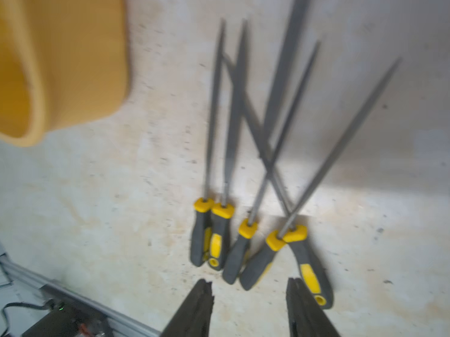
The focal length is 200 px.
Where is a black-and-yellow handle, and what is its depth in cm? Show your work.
Location: (312, 271)
Edge pixels: (293, 230), (330, 307)
Apparent size = sqrt((330 - 293)^2 + (307 - 230)^2) = 85 px
Actual size ≈ 5.8 cm
Depth = focal length * actual size / apparent size = 200 * 5.8 / 85 = 13.6 cm
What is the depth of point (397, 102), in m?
0.101
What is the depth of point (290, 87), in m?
0.118
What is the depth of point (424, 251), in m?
0.119
